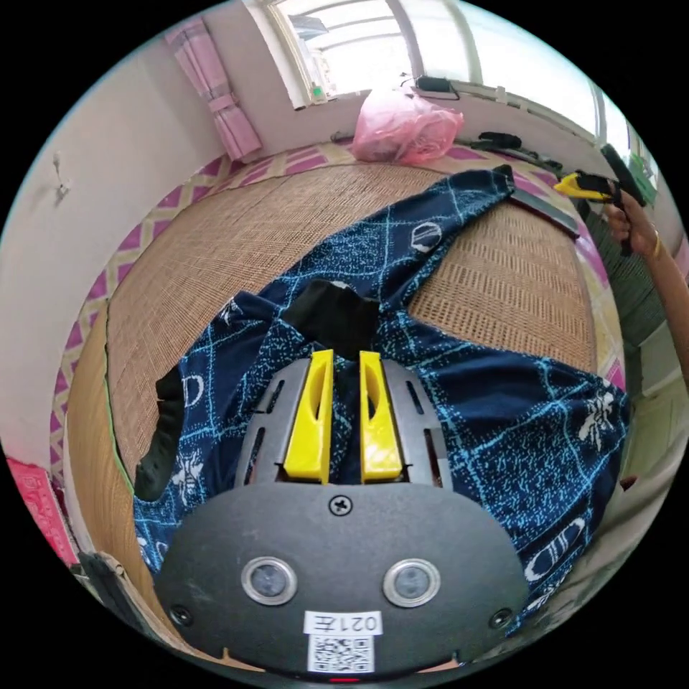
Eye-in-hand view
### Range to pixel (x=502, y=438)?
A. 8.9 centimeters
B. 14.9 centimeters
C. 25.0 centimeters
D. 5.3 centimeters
B

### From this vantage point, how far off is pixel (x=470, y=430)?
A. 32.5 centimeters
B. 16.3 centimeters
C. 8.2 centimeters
B

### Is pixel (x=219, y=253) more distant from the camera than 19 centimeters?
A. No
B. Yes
B

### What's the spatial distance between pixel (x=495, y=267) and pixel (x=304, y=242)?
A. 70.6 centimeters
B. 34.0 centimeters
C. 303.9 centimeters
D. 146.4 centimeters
B

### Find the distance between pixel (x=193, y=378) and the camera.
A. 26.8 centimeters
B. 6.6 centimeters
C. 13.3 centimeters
A

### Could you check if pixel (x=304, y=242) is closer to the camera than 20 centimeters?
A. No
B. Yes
A

